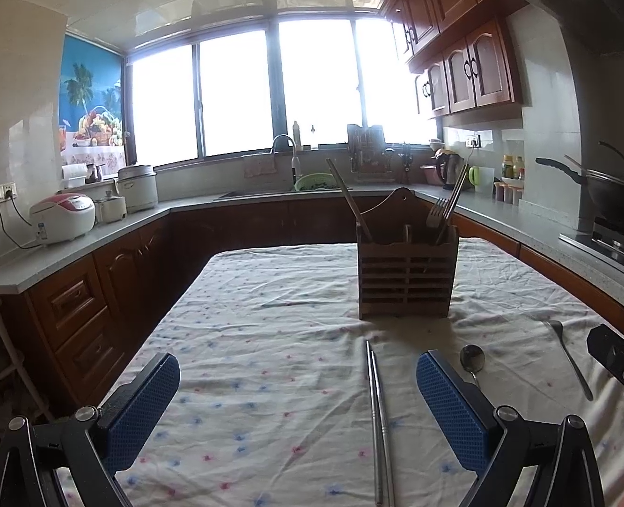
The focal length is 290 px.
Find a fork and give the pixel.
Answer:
[568,357]

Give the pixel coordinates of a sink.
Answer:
[284,187]

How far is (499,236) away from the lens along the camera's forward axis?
782 mm

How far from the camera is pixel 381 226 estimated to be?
0.432m

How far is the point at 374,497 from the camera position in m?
0.157

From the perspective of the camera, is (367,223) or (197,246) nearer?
(367,223)

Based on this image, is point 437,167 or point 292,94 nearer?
point 437,167

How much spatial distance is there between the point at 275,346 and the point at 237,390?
0.091 m

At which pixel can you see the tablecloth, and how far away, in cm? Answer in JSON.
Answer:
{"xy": [261, 384], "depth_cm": 29.3}

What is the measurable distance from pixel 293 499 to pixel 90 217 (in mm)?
1371

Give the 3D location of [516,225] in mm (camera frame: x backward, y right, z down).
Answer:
(-729, 632, -96)

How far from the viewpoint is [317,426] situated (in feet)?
0.772

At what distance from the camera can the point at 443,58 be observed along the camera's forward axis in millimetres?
1320

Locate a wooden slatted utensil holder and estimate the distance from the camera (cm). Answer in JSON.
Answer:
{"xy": [407, 274], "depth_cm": 39.1}

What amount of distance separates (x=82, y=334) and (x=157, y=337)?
28.90 inches

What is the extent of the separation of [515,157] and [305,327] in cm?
152.1

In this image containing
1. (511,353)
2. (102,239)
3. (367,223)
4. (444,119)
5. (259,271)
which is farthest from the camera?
(444,119)

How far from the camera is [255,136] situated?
7.089 ft

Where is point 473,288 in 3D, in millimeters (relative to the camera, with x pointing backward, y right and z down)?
(-479, 304, 61)

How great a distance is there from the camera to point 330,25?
186.3 cm

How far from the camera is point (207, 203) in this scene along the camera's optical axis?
1.552m
